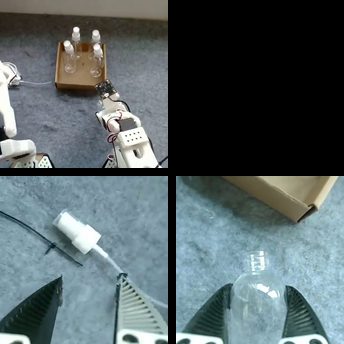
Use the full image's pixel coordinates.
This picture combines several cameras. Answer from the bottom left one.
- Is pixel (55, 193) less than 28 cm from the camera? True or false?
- True.
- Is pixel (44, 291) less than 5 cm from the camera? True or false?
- False.
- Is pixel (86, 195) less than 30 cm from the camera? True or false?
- True.
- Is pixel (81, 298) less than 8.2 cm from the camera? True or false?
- False.
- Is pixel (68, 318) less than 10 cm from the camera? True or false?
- False.
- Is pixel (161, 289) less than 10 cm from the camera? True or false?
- False.
